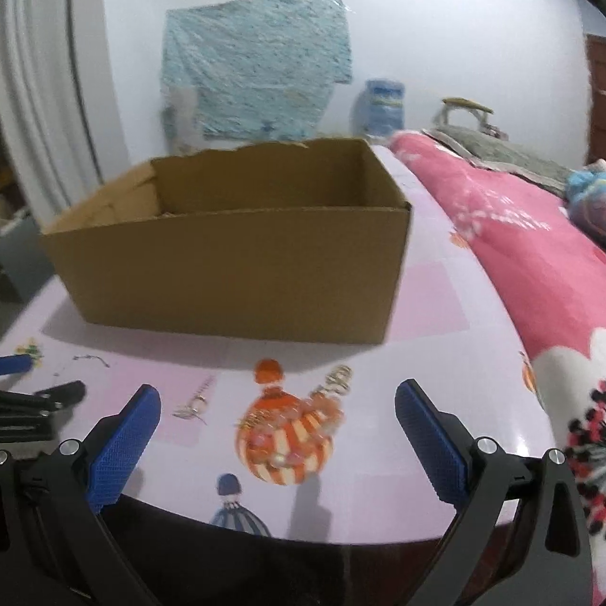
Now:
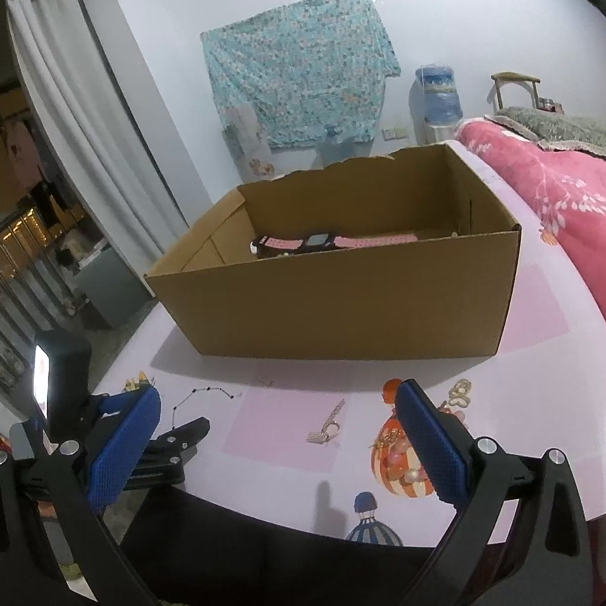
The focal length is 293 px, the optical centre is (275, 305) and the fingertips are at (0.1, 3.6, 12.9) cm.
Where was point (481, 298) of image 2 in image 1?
[362, 279]
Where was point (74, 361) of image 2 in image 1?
out of view
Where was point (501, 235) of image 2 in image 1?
[387, 212]
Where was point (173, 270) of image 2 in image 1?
[68, 228]
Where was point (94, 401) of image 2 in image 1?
out of view
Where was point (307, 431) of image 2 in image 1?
[174, 404]
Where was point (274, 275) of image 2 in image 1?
[163, 235]
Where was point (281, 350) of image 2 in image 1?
[159, 321]
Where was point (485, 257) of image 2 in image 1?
[371, 234]
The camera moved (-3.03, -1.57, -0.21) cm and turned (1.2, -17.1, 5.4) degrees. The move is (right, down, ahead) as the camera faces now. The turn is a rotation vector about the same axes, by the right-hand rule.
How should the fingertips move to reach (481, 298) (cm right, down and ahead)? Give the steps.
Same point in image 1: (362, 279)
Lens distortion: significant, but it mostly cancels in the depth
With the camera's turn undone = (362, 279) rotated by (-1.2, 17.1, -5.4) degrees = (466, 268)
Disparity in y = 268 - 298 = -30 px
Pixels from centre = 268 - 305 = -37 px
Depth = (focal length · move down - pixels from centre · move ahead) / disparity = (293 · (-1.57) - (-37) · (-0.21)) / (-30) = (-460.01 - 7.77) / (-30) = -467.78 / (-30) = 15.6 cm
Right of the camera ≈ 13.4 cm
Down from the camera ≈ -0.5 cm
Offset = (right, down, depth) - fingertips = (13.4, -0.5, 15.6) - (0.1, 3.6, 12.9) = (13.3, -4.1, 2.7) cm
Would the fingertips close on that exact spot? no
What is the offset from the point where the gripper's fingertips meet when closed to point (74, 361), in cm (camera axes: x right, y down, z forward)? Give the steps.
Same point in image 1: out of view, so can't triangulate
Depth ≈ 15.1 cm
Right of the camera ≈ -12.7 cm
Down from the camera ≈ 3.5 cm
Offset = (right, down, depth) - fingertips = (-12.7, 3.5, 15.1) - (0.1, 3.6, 12.9) = (-12.8, -0.1, 2.2) cm
Would the fingertips close on that exact spot? no
